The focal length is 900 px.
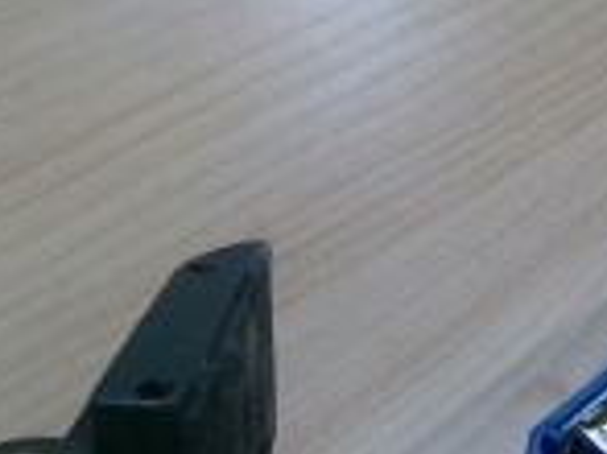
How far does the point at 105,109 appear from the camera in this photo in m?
0.241

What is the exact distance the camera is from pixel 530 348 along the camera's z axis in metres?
0.183

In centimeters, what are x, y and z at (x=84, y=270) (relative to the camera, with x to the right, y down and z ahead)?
(-4.9, 1.0, 20.7)

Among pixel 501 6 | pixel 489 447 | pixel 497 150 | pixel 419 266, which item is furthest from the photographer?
pixel 501 6

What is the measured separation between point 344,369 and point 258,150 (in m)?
0.068

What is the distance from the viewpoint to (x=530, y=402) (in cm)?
17.5

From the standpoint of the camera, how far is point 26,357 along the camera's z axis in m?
0.193

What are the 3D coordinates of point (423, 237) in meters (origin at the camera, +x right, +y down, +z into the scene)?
(0.028, 0.002, 0.205)

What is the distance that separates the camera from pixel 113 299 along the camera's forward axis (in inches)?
7.89

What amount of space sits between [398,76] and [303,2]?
0.043 meters

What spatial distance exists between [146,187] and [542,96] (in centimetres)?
10.4

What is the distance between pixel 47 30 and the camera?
26.4cm

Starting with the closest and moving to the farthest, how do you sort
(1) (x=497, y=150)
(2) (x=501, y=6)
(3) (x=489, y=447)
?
(3) (x=489, y=447) < (1) (x=497, y=150) < (2) (x=501, y=6)

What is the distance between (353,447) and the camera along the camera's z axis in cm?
17.2

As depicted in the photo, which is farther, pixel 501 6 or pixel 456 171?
pixel 501 6

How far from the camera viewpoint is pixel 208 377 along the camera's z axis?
0.078 meters

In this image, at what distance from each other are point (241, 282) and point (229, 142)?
13.7cm

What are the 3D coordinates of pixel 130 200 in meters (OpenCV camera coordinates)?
(-0.041, -0.006, 0.219)

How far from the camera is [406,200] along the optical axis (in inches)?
8.36

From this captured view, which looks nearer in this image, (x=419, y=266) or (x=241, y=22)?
(x=419, y=266)

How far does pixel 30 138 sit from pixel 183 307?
0.159 metres

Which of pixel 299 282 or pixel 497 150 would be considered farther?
pixel 497 150

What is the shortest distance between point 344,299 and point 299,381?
0.073 ft
